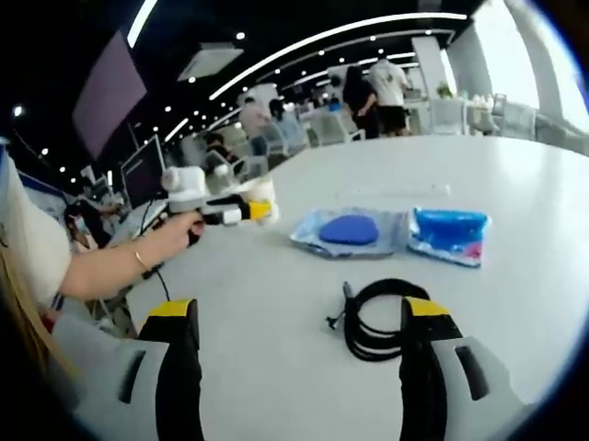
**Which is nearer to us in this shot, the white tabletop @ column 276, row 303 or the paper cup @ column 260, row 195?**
Out of the white tabletop @ column 276, row 303 and the paper cup @ column 260, row 195, closest to the camera is the white tabletop.

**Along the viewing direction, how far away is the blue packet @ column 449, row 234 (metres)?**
The range from the camera to the blue packet @ column 449, row 234 is 0.23 m.

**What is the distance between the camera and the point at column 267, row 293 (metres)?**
From the lens, the point at column 267, row 293 is about 0.29 m away.

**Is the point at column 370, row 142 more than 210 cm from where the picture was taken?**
no

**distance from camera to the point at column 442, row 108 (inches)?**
The depth of the point at column 442, row 108 is 51 in.

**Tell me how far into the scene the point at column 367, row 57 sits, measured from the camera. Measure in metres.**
The depth of the point at column 367, row 57 is 4.08 m.

